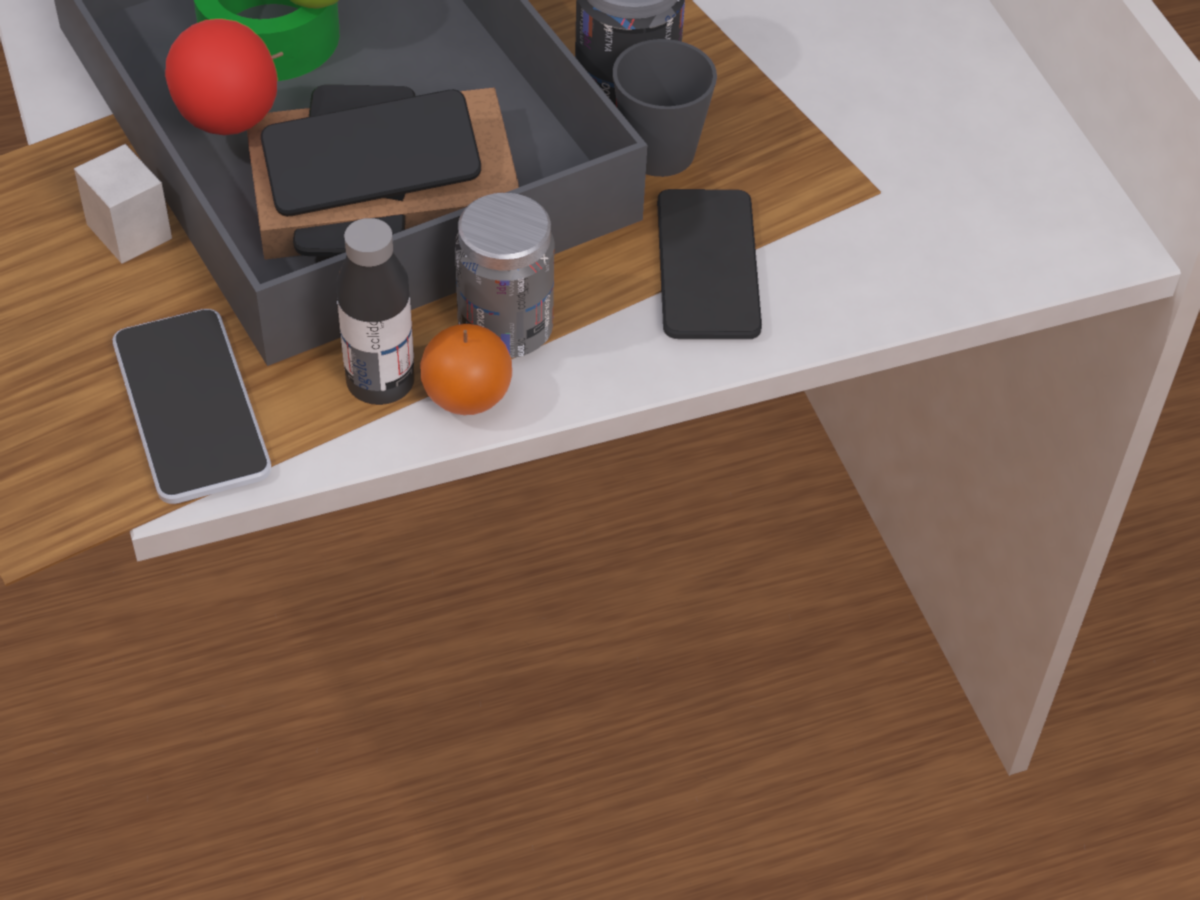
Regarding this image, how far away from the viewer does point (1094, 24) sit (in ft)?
5.106

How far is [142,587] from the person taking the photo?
2191 millimetres

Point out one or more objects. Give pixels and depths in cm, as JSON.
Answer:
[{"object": "phone", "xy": [370, 152], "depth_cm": 149.2}, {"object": "bottle", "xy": [375, 315], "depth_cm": 135.1}]

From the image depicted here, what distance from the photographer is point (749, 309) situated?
4.839ft

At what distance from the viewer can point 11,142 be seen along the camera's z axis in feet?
8.531

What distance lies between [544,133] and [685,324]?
0.222 meters

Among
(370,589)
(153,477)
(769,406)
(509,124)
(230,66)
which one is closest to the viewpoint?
(153,477)

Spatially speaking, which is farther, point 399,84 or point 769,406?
point 769,406

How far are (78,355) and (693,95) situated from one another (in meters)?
0.489

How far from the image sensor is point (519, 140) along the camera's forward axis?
5.193 ft

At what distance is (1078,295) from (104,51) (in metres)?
0.730

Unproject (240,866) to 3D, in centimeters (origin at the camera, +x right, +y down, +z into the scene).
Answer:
(-34.3, 39.8, 199.5)

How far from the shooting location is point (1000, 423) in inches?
74.51

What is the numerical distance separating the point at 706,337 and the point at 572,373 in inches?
3.87

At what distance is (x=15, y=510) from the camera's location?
1358mm

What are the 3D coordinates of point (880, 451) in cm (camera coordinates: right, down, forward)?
(29.5, 0.2, 220.0)

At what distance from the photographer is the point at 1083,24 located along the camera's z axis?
5.157 feet

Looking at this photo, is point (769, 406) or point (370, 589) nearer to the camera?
point (370, 589)
